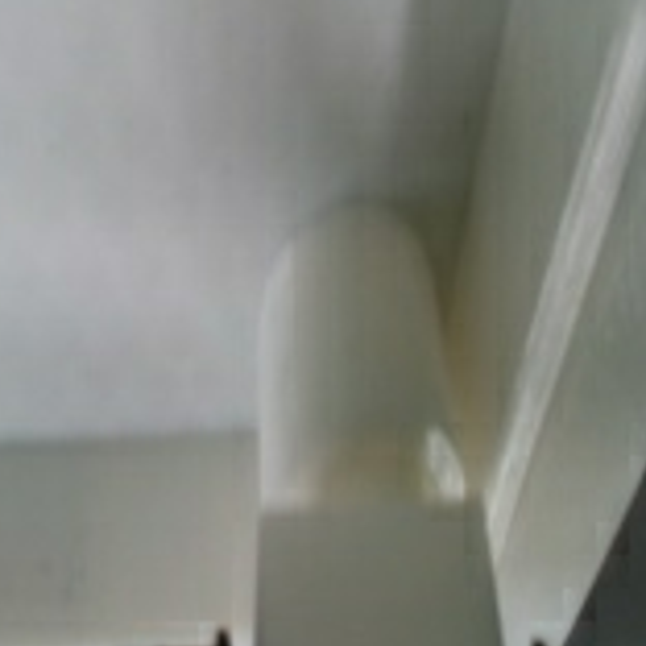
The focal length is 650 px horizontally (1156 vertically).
Give the depth of the surface at (329, 436) relative to the camera. -> approximately 3.3 inches
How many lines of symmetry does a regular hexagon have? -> A regular hexagon has six lines of symmetry.
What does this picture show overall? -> A blurry close-up of plain, pale surfaces, with a rounded upright form in the middle and a slanted light strip on the right.
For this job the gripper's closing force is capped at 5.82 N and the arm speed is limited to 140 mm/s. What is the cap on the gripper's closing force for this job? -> 5.82 N
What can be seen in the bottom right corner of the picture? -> A dark grey patch
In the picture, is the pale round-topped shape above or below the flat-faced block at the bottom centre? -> Above
Please determine whether the surface at (147, 287) is closer to the camera than the white wall at (614, 225). Answer yes or no. -> no
